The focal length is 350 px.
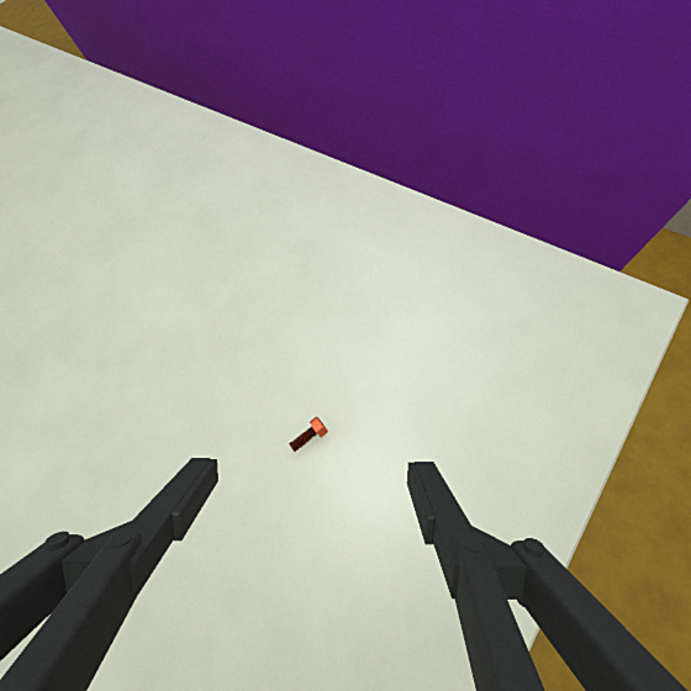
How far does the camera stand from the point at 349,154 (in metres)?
0.744

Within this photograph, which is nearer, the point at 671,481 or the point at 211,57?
the point at 211,57

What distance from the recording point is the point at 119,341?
304 mm

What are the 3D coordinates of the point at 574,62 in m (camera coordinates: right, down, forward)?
(0.264, -0.326, 0.401)

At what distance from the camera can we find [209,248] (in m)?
0.333

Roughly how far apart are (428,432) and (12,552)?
301mm

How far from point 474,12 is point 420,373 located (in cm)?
46.5

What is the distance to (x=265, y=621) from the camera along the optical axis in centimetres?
20.7

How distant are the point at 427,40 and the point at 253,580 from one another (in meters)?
0.643

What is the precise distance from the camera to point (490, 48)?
0.440m

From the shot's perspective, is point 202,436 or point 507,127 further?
point 507,127

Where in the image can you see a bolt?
[309,433]

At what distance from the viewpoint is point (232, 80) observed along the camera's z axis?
0.782m

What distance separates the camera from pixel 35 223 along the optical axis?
0.383m

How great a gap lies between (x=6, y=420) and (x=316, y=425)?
26.4 centimetres

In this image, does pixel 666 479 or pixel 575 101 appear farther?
pixel 666 479

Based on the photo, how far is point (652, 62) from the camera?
0.364m

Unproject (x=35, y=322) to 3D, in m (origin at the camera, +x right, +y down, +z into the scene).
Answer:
(-0.290, -0.021, 0.326)
